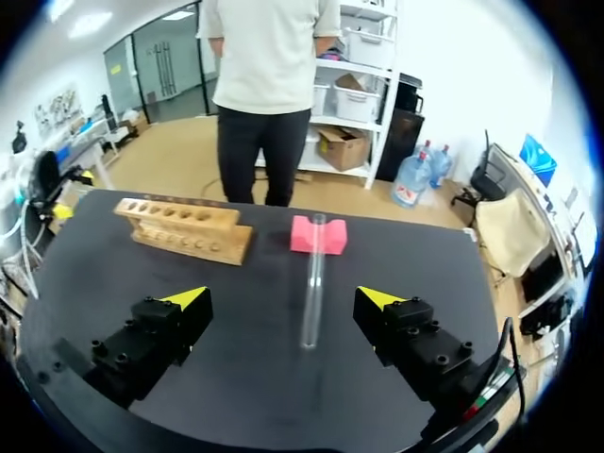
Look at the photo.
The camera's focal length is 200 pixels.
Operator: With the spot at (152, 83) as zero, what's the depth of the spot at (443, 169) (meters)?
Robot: -0.98 m
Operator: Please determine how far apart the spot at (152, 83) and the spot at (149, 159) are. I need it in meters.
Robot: 2.04 m
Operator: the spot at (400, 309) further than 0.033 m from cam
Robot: yes
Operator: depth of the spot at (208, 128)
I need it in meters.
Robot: 2.54 m
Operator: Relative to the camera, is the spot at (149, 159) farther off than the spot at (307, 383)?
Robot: yes
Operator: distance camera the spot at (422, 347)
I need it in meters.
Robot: 0.05 m
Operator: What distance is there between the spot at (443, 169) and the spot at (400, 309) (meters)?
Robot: 2.06 m
